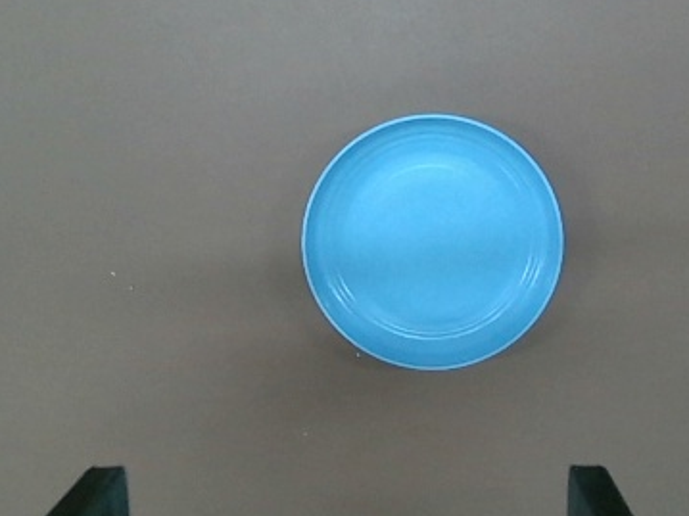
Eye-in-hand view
What distance separates the blue plate at pixel (432,242) from the camera? (Unit: m)
~0.581 metres
What depth does the camera see point (570,77) at? (Unit: m)
~0.550 metres
Length of the straight line joining the blue plate at pixel (432,242) and point (141,315)? (Unit: m)
~0.242 metres
Depth of point (546,156) from the viewer? (Unit: m)
~0.565 metres
Depth of point (27,246) from the viewer? (Unit: m)
~0.609 metres
Point (141,315) vs point (611,503): is the first one farther from the camera? Return a boolean.
True
Q: distance between point (27,246) and point (611,503)? (Unit: m)
~0.566 metres
